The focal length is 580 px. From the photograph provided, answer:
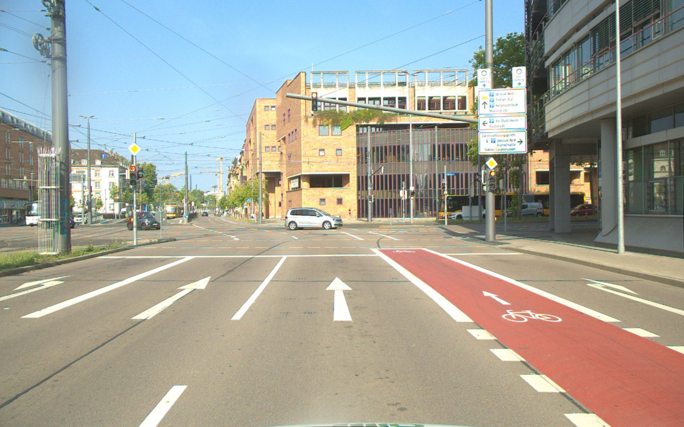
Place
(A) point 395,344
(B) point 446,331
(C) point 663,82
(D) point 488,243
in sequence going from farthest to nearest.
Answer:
(D) point 488,243, (C) point 663,82, (B) point 446,331, (A) point 395,344

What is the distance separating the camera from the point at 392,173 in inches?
3124

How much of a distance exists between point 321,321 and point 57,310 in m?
4.04

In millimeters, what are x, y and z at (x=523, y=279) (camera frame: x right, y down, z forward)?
(3731, 1414, 12236)

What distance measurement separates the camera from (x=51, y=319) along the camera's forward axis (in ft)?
25.6

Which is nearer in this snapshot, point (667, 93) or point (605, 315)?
point (605, 315)

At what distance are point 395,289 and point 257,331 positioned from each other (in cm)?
429

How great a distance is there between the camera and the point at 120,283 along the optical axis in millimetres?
11632

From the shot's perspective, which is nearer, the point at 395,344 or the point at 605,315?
the point at 395,344

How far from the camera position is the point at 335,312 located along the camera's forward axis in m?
8.50

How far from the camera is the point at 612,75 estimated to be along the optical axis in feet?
60.6

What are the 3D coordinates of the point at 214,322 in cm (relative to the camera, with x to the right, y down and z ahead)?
(-177, 143, 767)

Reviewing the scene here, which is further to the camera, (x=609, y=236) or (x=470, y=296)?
(x=609, y=236)

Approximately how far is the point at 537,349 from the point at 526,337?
1.86ft

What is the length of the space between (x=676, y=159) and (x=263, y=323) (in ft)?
60.1

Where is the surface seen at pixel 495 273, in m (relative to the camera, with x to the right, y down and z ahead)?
(3.44, 1.41, 13.43)

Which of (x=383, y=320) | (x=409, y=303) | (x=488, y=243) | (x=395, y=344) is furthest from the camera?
(x=488, y=243)

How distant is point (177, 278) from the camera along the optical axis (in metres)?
12.4

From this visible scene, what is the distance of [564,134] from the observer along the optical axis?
24.8m

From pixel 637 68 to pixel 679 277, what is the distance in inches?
299

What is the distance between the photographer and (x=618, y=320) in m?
7.86

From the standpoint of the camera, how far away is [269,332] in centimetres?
715

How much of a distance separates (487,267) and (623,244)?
527 centimetres
